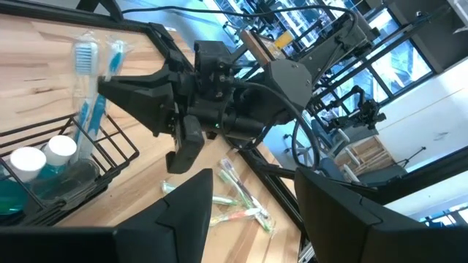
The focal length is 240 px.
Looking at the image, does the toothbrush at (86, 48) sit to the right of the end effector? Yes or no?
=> No.
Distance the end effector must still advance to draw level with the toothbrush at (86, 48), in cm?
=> 10.5 cm.
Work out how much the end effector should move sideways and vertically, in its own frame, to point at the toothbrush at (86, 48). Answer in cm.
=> 13.1 cm left, 5.5 cm up.
